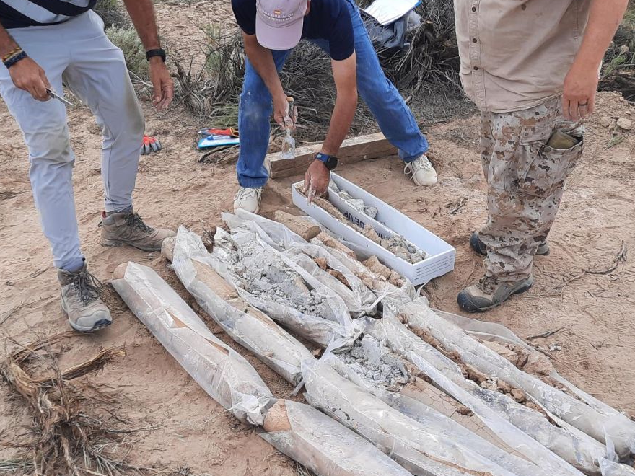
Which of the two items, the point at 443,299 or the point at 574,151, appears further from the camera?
the point at 443,299

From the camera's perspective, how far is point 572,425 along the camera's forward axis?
2.36 m

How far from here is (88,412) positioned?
261 centimetres

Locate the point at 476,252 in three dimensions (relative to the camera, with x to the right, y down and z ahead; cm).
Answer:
(87, 8, 367)

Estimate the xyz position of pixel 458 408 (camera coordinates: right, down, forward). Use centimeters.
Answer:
(50, 60, 237)

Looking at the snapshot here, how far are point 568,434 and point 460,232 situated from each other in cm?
174

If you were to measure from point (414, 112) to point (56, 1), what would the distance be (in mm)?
2964

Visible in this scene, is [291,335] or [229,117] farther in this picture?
[229,117]

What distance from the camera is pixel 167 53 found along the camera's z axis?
230 inches

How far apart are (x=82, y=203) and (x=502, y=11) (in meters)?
2.73

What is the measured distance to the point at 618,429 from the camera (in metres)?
2.30

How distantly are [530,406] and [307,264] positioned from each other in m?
1.24

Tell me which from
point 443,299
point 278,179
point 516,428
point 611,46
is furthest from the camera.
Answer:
point 611,46

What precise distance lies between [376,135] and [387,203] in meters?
0.62

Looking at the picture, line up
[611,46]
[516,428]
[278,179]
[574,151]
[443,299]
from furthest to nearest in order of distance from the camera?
[611,46]
[278,179]
[443,299]
[574,151]
[516,428]

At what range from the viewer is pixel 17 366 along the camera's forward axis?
2735mm

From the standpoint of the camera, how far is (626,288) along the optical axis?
3343 mm

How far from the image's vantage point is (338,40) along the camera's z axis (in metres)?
3.27

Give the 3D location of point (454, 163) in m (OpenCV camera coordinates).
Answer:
(0.93, -0.50, 4.54)

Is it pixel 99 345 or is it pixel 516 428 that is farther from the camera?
pixel 99 345

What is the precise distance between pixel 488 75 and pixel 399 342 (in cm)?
116

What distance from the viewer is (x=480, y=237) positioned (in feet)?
11.0

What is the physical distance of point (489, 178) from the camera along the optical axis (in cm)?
305
